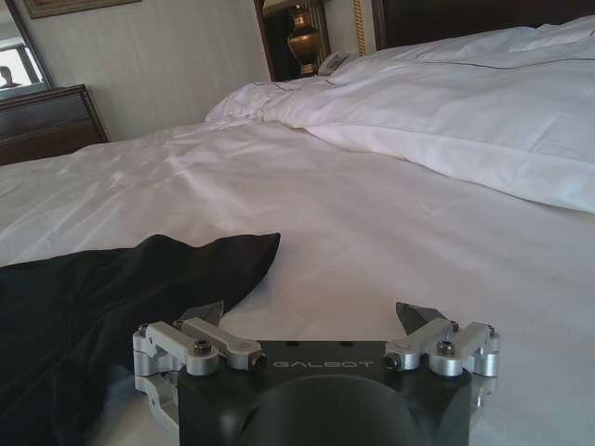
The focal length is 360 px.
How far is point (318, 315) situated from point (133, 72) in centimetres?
334.0

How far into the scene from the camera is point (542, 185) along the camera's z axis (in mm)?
281

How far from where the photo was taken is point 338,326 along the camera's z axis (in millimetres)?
219

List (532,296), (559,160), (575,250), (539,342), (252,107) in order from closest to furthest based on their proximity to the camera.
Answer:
1. (539,342)
2. (532,296)
3. (575,250)
4. (559,160)
5. (252,107)

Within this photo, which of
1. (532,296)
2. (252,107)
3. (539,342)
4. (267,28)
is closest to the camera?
(539,342)

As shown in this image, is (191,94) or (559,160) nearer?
(559,160)

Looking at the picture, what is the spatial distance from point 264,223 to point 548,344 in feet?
0.816

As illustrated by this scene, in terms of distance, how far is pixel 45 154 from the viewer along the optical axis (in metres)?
2.502

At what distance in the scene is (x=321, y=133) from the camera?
630 millimetres

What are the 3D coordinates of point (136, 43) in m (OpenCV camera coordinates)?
(-1.277, -1.487, 2.933)

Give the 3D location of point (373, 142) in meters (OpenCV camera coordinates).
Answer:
(0.106, -0.111, 0.484)

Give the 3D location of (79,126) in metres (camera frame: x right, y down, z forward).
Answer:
(-1.507, -0.699, 2.544)

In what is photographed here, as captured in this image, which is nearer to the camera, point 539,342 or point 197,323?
point 197,323

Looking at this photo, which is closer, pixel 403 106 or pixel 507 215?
pixel 507 215

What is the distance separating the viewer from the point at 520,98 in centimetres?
32.9

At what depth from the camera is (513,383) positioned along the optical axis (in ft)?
0.536

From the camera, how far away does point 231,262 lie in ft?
0.982

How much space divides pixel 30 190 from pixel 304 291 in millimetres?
757

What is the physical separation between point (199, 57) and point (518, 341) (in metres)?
3.476

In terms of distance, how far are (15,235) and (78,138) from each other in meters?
2.449

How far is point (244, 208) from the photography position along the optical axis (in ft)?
1.339

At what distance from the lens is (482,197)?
319 millimetres

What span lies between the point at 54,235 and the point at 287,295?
0.374m
